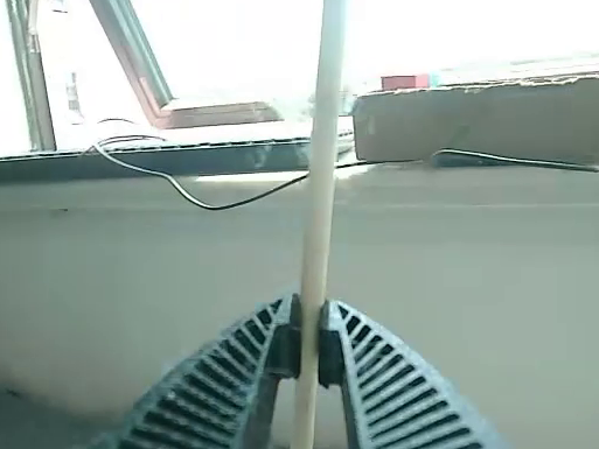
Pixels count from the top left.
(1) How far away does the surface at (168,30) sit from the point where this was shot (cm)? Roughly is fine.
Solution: Somewhere near 79 centimeters.
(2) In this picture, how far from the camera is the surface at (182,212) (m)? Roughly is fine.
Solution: Somewhere near 0.49 meters.
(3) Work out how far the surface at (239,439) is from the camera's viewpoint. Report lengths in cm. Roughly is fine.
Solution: Roughly 9 centimeters.
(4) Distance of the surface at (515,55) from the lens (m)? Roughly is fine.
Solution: I'd say 0.64 meters.
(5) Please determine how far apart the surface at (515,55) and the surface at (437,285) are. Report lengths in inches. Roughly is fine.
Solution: About 15 inches, straight-line.
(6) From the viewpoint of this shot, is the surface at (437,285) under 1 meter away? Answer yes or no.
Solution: Yes.
